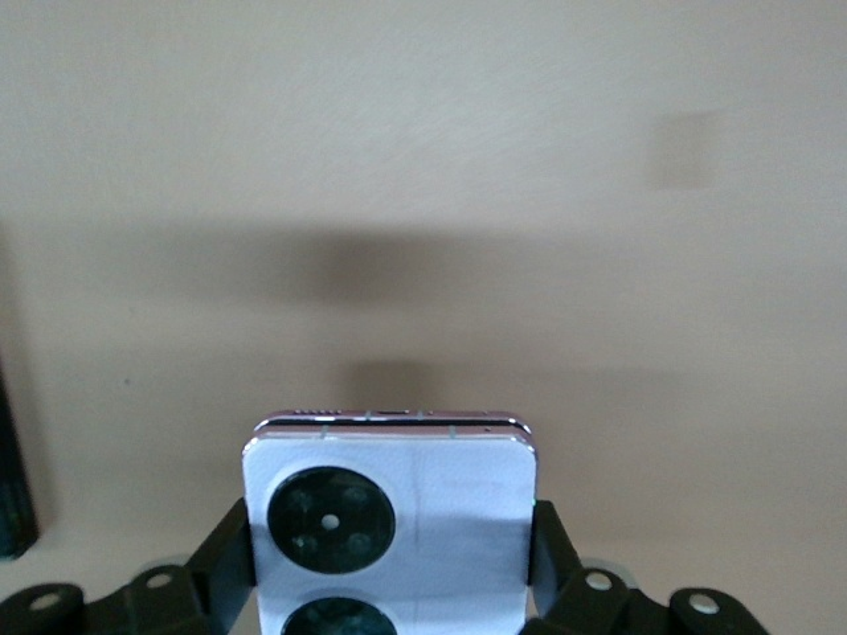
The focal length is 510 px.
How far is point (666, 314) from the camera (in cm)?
21.8
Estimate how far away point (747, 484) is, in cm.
24.1
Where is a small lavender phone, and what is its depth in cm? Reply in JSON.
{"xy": [392, 515], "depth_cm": 13.0}
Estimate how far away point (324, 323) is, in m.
0.213
